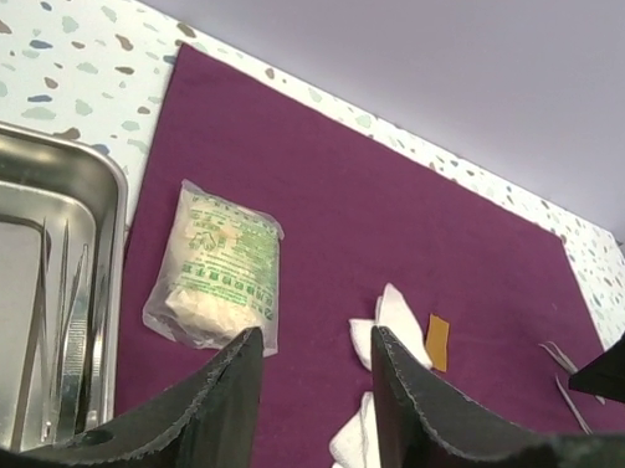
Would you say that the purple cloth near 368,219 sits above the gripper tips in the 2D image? yes
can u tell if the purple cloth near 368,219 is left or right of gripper right
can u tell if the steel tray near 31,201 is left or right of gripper left
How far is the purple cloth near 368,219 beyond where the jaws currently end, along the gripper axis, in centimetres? 27.5
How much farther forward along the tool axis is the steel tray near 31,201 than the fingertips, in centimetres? 14.7
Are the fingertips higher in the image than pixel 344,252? no
